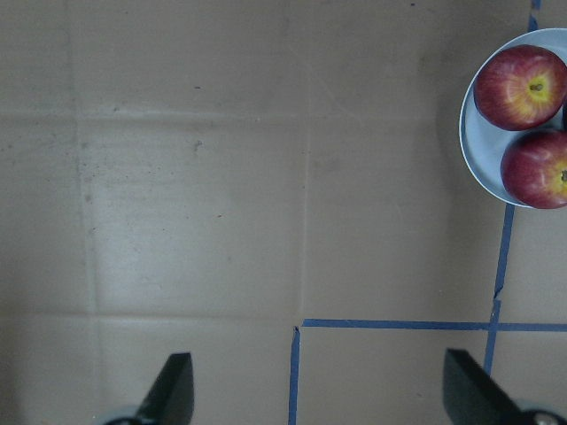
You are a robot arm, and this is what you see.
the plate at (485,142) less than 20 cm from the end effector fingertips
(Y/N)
N
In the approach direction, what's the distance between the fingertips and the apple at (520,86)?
Ignoring sideways offset, the apple at (520,86) is ahead of the fingertips along the tool axis by 22.2 cm.
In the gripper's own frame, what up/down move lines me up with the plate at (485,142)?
The up/down offset of the plate at (485,142) from the tool axis, in the end effector's frame, is 10.8 cm up.
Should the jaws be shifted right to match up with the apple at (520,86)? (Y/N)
Y
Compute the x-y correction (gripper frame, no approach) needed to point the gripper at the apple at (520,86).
To line the gripper up with the apple at (520,86) in its own frame, it should move 19.9 cm to the right and 15.3 cm up.
